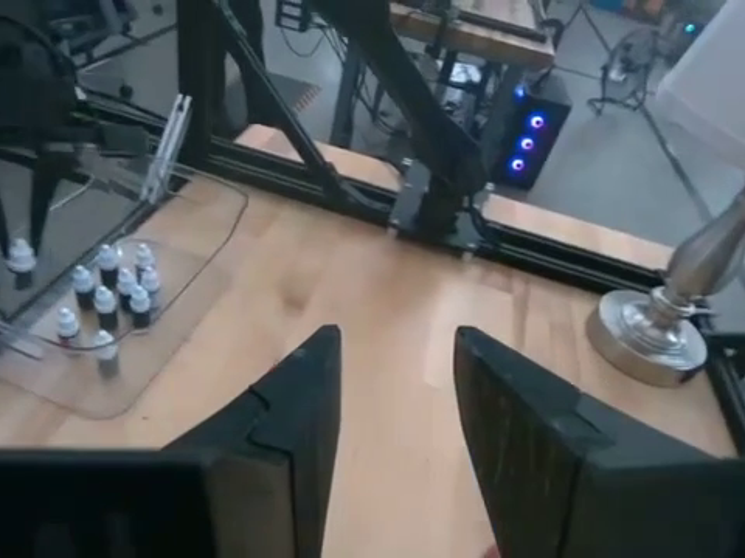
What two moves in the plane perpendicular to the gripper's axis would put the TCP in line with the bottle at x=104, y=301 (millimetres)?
238 millimetres to the left, 132 millimetres down
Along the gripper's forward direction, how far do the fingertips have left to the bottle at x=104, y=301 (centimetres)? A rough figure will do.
34 centimetres
